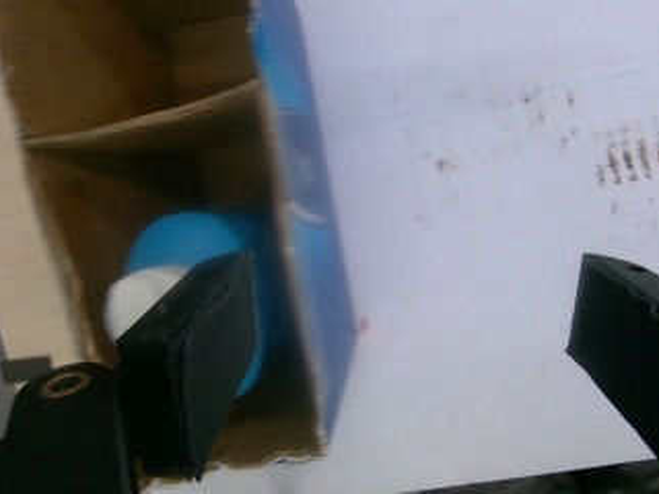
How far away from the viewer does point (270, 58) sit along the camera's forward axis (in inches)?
7.16

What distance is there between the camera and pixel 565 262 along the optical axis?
0.32 meters

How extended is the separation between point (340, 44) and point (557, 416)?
12.99 inches

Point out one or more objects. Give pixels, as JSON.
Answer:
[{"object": "blue carton", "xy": [307, 206]}]

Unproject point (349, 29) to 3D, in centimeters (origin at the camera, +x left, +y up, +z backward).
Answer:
(-1.5, 15.6, -32.0)

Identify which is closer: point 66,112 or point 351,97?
point 66,112

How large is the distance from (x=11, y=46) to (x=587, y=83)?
0.33 m

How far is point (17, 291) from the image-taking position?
0.40m

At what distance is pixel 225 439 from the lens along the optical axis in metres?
0.22

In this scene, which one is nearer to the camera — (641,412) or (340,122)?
(641,412)

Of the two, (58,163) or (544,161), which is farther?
(544,161)

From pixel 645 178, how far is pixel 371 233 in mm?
206

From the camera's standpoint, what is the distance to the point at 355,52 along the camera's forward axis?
32.1cm

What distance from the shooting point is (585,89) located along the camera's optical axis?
11.98 inches

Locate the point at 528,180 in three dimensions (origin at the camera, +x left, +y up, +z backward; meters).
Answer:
(-0.147, 0.049, -0.317)

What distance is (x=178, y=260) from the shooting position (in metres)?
0.17

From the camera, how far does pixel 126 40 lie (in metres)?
0.27

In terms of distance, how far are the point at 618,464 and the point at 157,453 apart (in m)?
0.40
